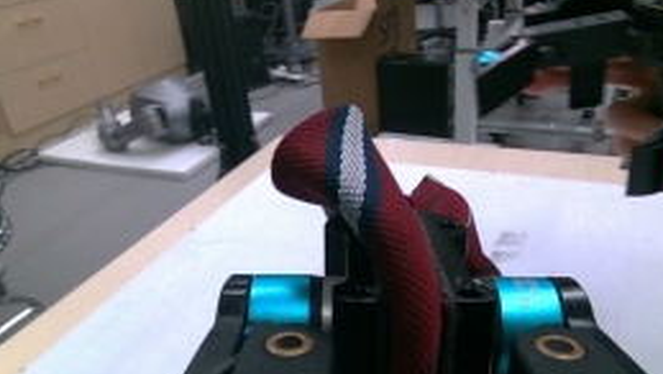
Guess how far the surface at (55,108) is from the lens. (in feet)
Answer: 9.4
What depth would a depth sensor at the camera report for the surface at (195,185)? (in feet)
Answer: 7.2
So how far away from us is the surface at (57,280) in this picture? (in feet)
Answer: 5.6
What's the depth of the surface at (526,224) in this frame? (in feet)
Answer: 1.6
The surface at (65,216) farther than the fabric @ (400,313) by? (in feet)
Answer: 6.6
